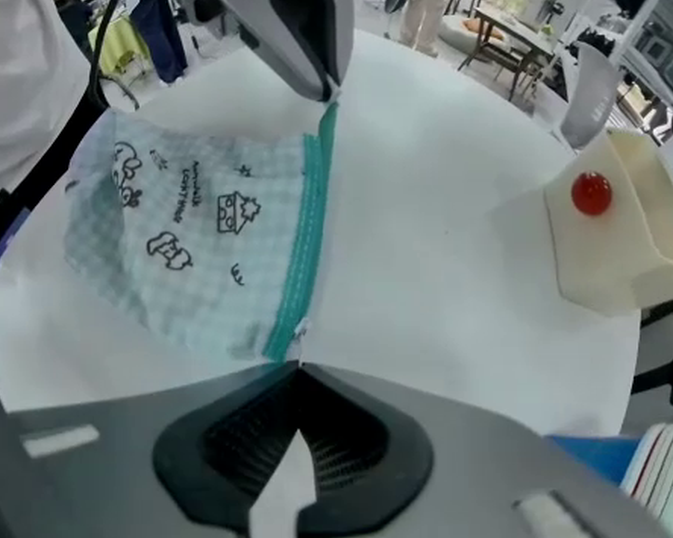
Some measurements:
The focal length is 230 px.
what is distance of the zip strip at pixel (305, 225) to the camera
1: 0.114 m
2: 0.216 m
1
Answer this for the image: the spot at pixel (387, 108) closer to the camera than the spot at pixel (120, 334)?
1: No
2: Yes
1
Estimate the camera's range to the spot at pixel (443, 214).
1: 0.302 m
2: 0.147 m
2
